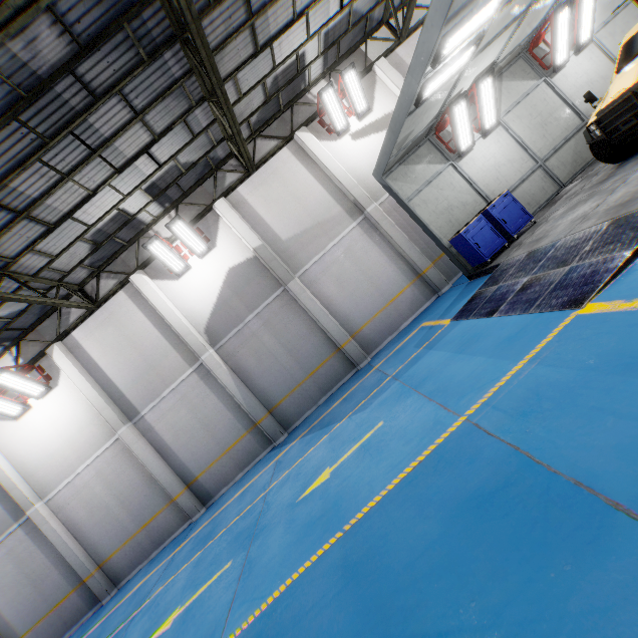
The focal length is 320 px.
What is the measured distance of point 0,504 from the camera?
11.4 m

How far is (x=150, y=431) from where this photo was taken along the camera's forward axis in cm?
1153

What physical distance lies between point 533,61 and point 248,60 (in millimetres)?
8772

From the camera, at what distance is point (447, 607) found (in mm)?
2178

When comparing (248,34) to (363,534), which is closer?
(363,534)

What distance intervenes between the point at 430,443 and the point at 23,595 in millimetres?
16017

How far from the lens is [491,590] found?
206cm

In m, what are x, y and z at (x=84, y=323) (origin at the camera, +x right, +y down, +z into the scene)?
(-8.54, 0.17, 11.69)

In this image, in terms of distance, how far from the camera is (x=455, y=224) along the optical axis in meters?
9.82

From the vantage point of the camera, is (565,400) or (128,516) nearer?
(565,400)

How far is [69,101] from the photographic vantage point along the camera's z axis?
6.85 metres

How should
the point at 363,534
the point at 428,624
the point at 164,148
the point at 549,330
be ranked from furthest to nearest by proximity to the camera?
the point at 164,148, the point at 549,330, the point at 363,534, the point at 428,624

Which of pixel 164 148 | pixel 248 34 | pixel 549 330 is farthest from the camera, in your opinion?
pixel 164 148

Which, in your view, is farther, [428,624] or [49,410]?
[49,410]

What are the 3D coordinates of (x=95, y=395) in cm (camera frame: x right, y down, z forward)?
(-789, 271, 1135)

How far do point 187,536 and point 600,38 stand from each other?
66.9 ft

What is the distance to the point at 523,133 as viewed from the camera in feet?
32.7

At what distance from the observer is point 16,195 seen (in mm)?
7605

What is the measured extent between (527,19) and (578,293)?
26.8ft

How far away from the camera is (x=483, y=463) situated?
3.05m

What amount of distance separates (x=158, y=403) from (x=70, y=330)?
4197mm

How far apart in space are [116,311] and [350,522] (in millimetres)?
11359

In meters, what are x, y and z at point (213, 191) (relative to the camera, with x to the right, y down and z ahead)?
(-3.96, -4.78, 12.00)
